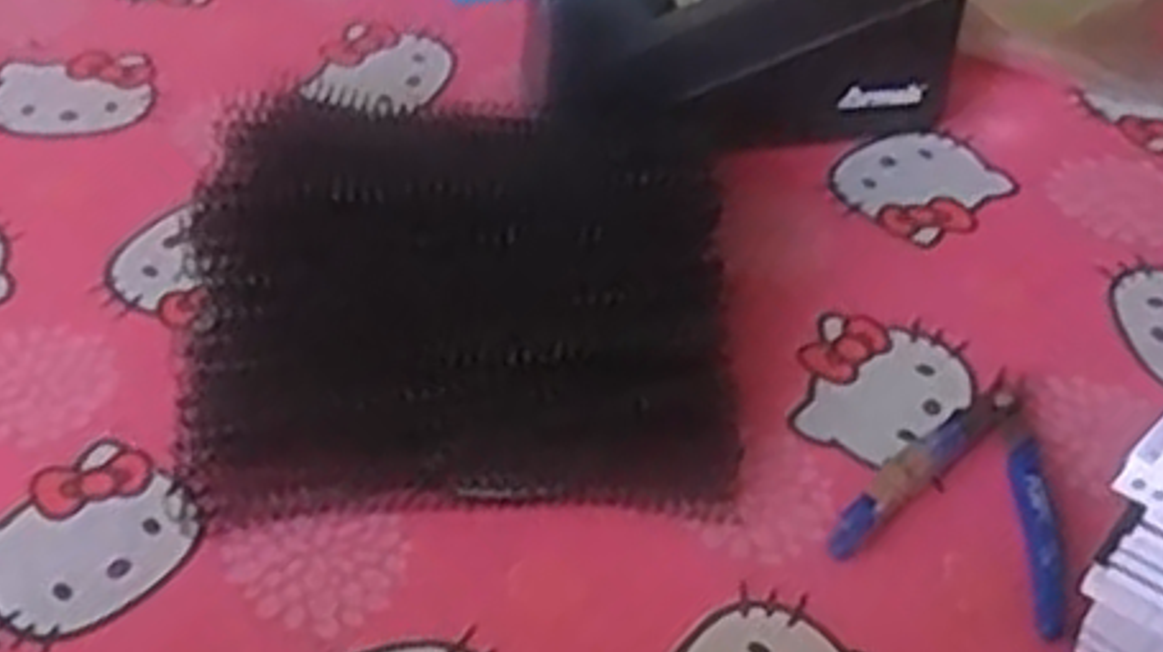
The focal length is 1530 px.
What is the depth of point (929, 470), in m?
0.577
